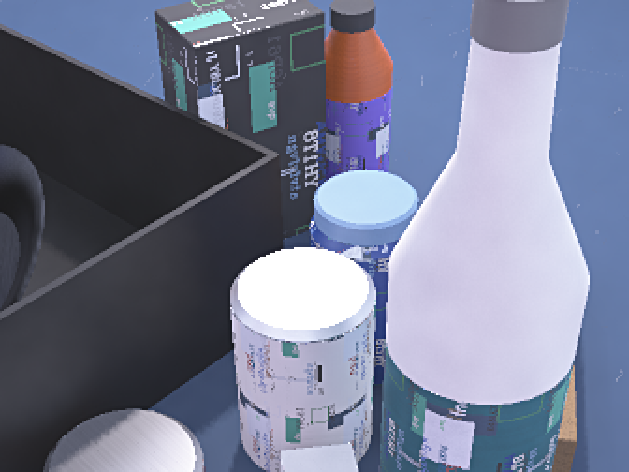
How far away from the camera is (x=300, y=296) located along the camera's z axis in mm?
517

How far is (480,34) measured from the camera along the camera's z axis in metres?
0.344

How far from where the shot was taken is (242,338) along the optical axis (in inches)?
20.28

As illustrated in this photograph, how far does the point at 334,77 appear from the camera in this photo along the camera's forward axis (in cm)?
72.0

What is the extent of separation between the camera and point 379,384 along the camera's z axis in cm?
61.4

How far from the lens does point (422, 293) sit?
388 millimetres

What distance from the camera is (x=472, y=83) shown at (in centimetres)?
35.6
